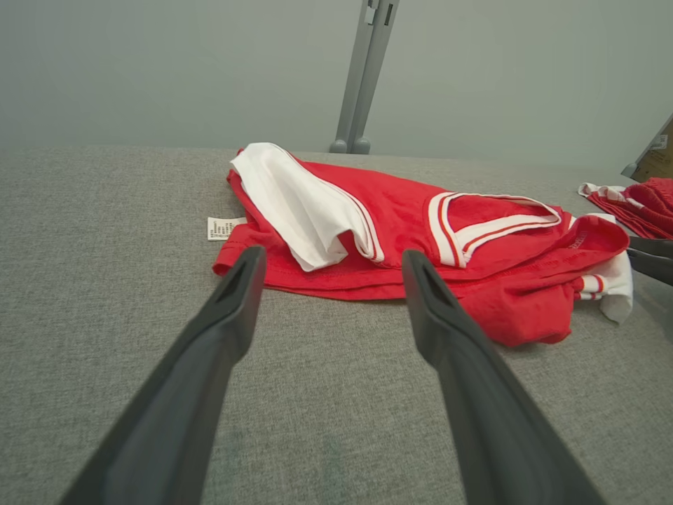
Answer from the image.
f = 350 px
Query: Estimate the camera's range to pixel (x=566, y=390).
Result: approximately 202 mm
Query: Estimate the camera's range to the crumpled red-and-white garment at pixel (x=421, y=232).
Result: approximately 259 mm
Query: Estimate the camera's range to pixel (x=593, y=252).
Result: approximately 255 mm
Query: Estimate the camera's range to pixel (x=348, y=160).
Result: approximately 370 mm
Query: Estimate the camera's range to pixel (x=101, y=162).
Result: approximately 276 mm
